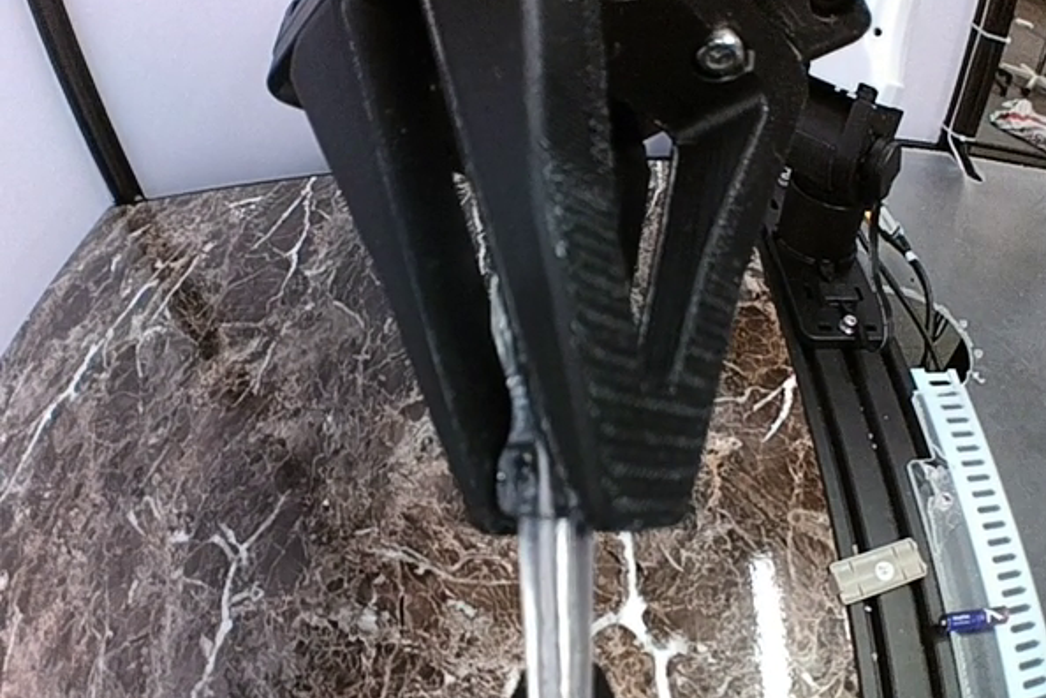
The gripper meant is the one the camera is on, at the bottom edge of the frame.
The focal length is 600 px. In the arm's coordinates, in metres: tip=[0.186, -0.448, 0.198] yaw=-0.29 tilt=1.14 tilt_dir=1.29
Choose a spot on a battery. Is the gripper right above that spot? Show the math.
Battery: at (969, 621)
Where the gripper would land: (563, 687)
Offset right in the picture ≈ 0.206 m
Offset up in the picture ≈ 0.041 m
Picture right, in the arm's axes = (cos(yaw), sin(yaw)) = (cos(-0.29), sin(-0.29)) = (0.958, -0.286)
Picture up, in the arm's axes = (-sin(yaw), cos(yaw)) = (0.286, 0.958)
Move = offset right × picture right + offset up × picture up = 0.206 × (0.958, -0.286) + 0.041 × (0.286, 0.958) = (0.209, -0.020) m
New position = tip + move = (0.186, -0.448) + (0.209, -0.020) = (0.395, -0.468) m
Distance to move = √(0.209² + (-0.020)²) = 0.210 m
Lined up (within 0.02 m)? 0.210 ≥ 0.02, so no
